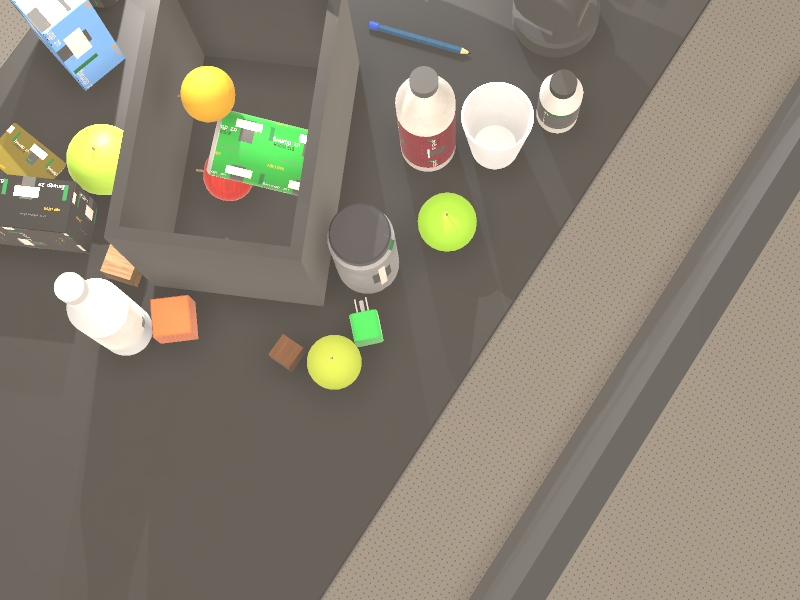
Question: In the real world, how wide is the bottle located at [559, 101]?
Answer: around 0.05 m

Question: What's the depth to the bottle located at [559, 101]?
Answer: around 1.45 m

